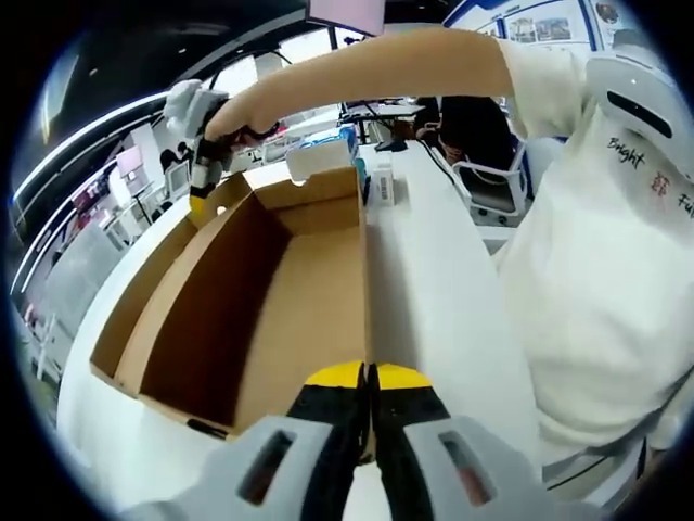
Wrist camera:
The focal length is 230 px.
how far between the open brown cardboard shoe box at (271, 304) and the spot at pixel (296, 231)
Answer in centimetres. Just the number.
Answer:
13.0
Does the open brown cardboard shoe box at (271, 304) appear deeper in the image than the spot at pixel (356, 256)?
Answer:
Nope.
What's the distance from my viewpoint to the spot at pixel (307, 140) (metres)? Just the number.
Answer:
0.328
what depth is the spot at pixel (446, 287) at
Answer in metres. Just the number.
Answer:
0.229
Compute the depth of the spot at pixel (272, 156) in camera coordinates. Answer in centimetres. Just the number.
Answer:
238.1
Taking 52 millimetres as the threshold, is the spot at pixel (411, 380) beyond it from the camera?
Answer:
Yep.
